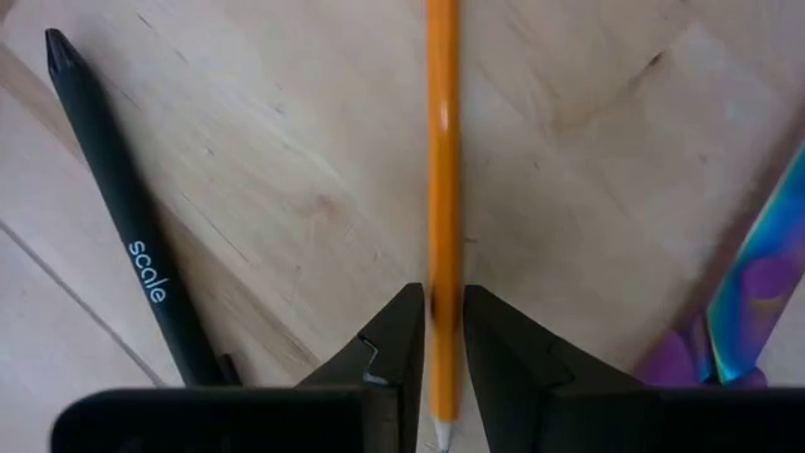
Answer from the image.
Which horizontal and vertical shift centers the end effector on the black pen located at <79, 89>? Answer: Move 10.1 cm to the left and 5.4 cm up to align with the black pen located at <79, 89>.
what's the in-plane offset to the orange pencil located at <437, 61> from the tool tip's line Answer: Move 0.2 cm to the left and 6.1 cm up to align with the orange pencil located at <437, 61>.
How far forward is the black pen located at <79, 89>, measured from the fingertips along where the gripper points? Answer: Roughly 2.2 cm ahead of the tips.
